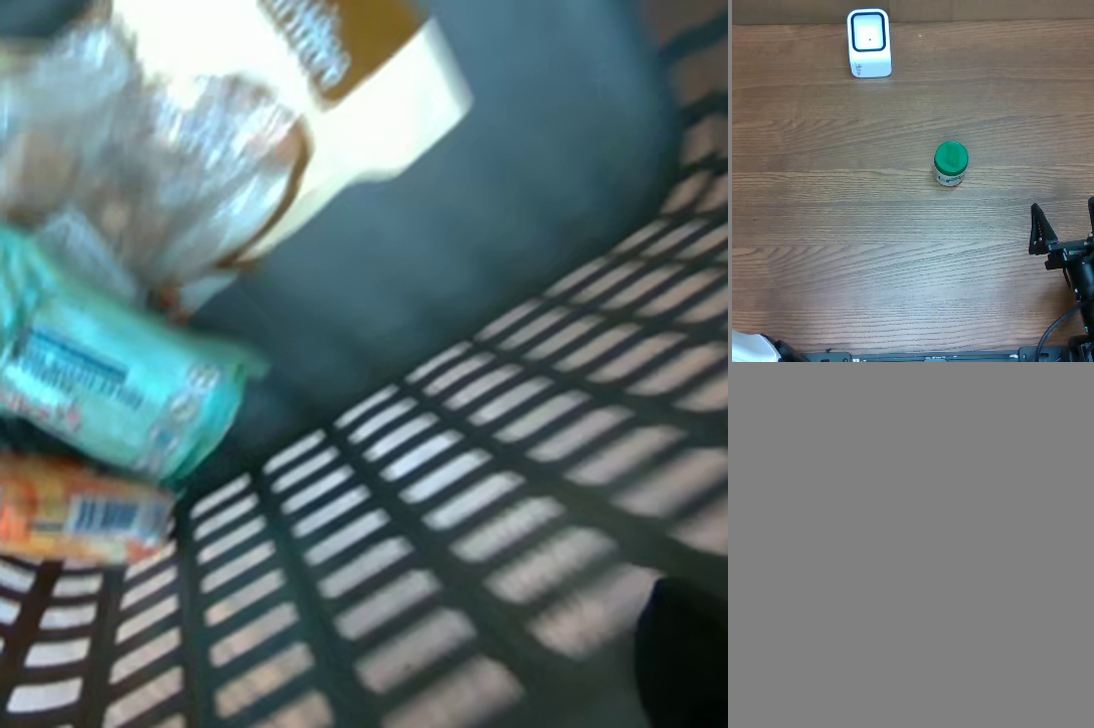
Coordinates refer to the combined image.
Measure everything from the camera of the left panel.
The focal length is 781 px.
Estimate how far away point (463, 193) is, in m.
0.358
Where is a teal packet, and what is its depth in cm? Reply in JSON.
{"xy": [87, 372], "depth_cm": 30.9}
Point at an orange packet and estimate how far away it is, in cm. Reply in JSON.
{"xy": [63, 511], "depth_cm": 29.7}
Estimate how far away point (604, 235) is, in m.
0.362
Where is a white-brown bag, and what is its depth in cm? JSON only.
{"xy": [276, 73], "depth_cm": 30.8}
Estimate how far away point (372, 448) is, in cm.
30.6
